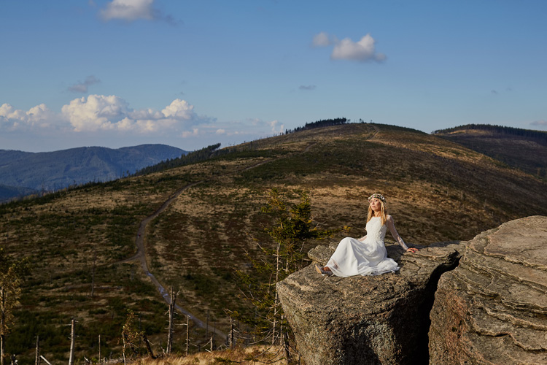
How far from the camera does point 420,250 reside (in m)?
11.6

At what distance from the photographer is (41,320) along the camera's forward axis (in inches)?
1151

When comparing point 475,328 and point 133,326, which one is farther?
point 133,326

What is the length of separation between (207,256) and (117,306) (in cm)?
1550

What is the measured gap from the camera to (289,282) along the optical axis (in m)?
10.7

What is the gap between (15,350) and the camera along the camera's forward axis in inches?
979

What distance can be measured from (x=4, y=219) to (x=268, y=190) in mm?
52470

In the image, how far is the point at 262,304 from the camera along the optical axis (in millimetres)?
14141

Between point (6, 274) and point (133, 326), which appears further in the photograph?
point (133, 326)

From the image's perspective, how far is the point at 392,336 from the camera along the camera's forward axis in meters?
9.47

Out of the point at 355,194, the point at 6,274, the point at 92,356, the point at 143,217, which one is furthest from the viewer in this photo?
the point at 355,194

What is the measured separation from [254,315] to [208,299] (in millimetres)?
5743

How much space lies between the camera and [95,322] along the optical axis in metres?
29.6

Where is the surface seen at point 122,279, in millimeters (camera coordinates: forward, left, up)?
(38594, 17966, -11615)

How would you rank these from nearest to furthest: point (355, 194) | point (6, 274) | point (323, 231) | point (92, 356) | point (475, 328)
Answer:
point (475, 328)
point (323, 231)
point (6, 274)
point (92, 356)
point (355, 194)

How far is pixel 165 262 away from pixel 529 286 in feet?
139

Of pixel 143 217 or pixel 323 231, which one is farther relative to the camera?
pixel 143 217

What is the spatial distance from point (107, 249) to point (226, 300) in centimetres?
2313

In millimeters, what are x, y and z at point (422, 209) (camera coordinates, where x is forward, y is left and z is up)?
(71188, -32817, -5857)

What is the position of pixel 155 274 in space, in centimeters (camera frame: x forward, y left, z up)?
(4075, 1484, -1153)

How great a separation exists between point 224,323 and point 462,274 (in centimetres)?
2648

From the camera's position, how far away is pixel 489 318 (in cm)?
811

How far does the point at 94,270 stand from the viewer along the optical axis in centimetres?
4028
